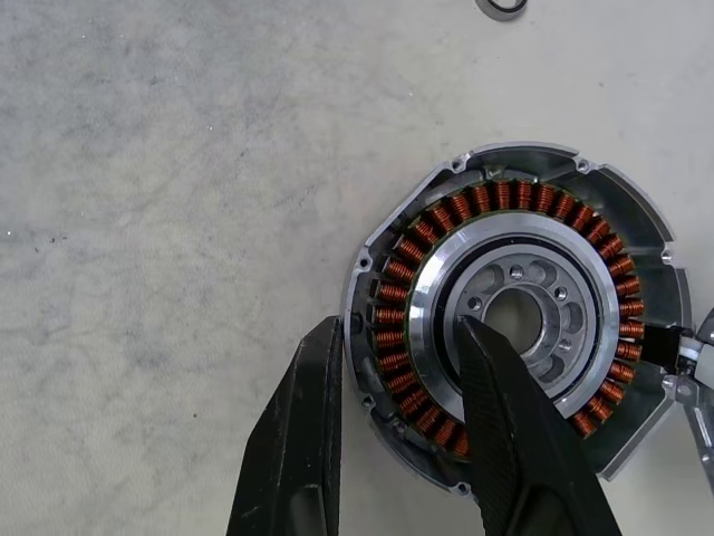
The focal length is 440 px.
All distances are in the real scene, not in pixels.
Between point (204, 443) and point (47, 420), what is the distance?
38 mm

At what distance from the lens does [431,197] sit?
0.365 ft

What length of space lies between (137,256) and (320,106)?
64 mm

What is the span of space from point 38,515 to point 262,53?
130 millimetres

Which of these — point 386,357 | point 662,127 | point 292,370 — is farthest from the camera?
point 662,127

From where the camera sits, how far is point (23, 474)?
103mm

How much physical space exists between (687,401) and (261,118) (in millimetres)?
132

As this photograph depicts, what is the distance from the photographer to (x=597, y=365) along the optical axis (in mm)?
108

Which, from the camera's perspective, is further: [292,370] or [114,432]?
[114,432]

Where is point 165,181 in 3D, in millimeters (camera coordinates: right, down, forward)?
(-49, -22, 115)

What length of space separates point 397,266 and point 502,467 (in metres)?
0.052

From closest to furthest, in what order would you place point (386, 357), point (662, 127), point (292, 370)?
1. point (292, 370)
2. point (386, 357)
3. point (662, 127)

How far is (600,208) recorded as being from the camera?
0.114 metres

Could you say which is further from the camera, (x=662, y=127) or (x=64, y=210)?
(x=662, y=127)

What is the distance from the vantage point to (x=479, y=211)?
0.354ft

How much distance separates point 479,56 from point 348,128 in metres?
0.050

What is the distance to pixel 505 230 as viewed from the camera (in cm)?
10.7

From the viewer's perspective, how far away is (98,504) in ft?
0.349

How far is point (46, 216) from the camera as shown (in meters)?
0.109

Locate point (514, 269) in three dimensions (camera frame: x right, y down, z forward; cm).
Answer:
(4.1, 0.1, 11.0)

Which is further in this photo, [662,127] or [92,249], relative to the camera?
[662,127]

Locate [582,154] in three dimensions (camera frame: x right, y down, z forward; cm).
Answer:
(7.6, -3.7, 14.3)

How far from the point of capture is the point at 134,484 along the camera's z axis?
4.27 inches
